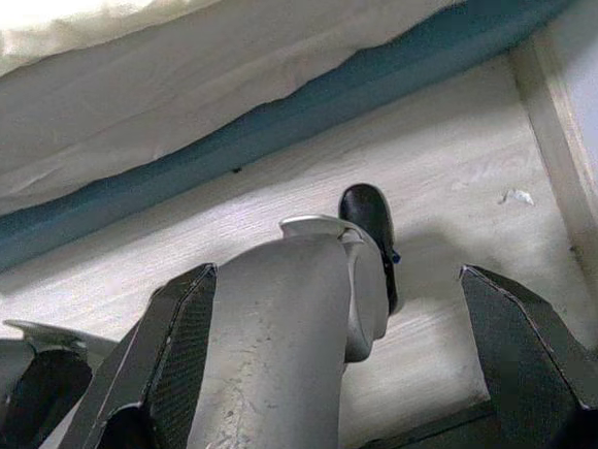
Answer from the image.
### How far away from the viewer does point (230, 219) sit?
65.3 centimeters

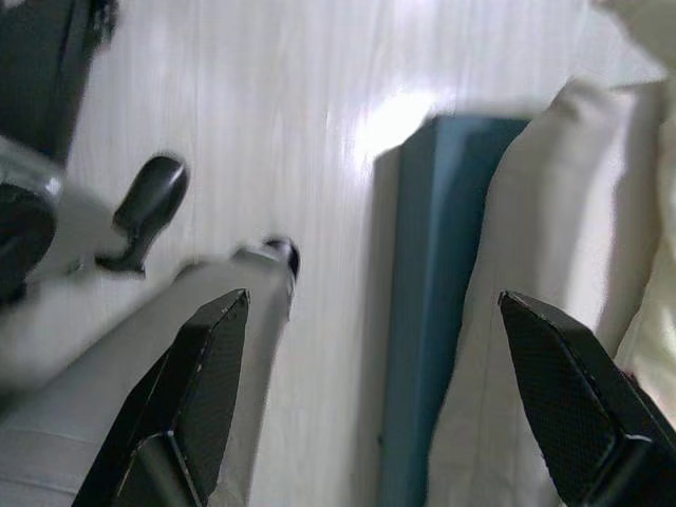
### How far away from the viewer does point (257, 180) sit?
62.6 centimeters

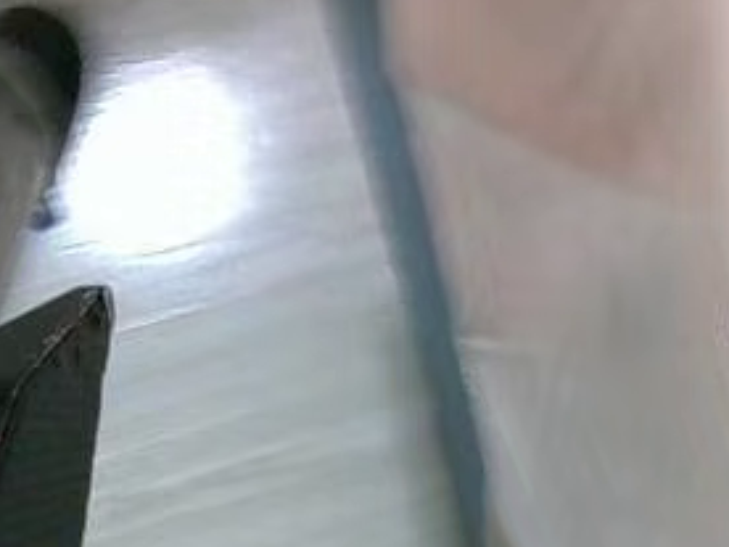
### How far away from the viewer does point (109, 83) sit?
60.0 centimeters

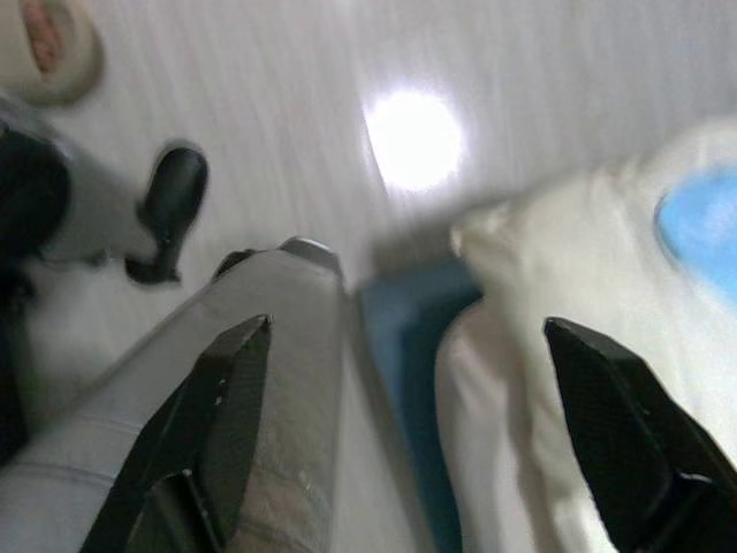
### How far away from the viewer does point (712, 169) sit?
29.0 centimeters

